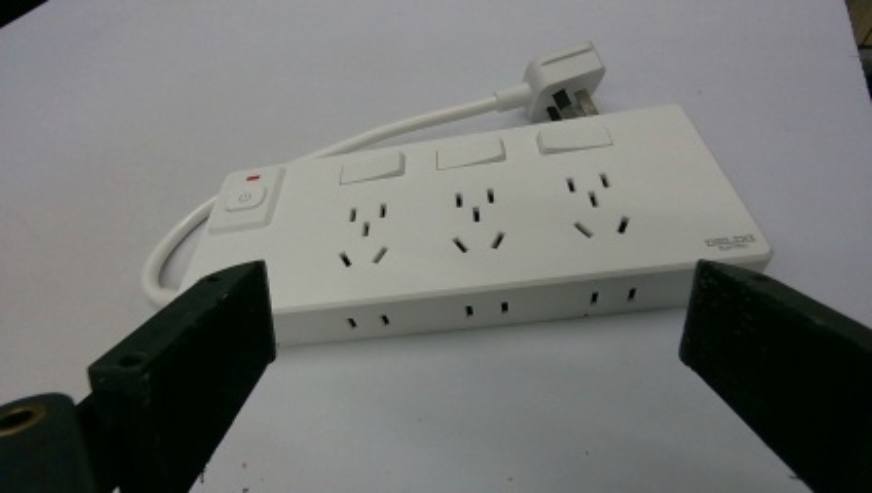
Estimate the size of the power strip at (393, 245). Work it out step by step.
Actual size ≈ 20.9 cm
Edge pixels: (186, 275), (736, 197)
Size in the image = √((736 - 186)² + (275 - 197)²) = 556 px
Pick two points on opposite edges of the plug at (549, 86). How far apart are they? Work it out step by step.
Actual size ≈ 5.2 cm
Edge pixels: (496, 97), (601, 76)
Size in the image = √((601 - 496)² + (97 - 76)²) = 107 px
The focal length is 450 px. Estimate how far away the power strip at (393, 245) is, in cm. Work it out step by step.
Depth = focal length × actual size / size in the image = 450 × 20.9 / 556 = 16.9 cm
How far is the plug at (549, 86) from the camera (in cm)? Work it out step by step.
Depth = focal length × actual size / size in the image = 450 × 5.2 / 107 = 21.9 cm
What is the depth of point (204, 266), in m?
0.181
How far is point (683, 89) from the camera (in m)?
0.234
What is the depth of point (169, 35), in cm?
42.0
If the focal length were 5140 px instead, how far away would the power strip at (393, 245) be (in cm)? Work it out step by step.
Depth = focal length × actual size / size in the image = 5140 × 20.9 / 556 = 193.2 cm
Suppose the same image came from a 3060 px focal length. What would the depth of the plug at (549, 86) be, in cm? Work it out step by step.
Depth = focal length × actual size / size in the image = 3060 × 5.2 / 107 = 148.7 cm
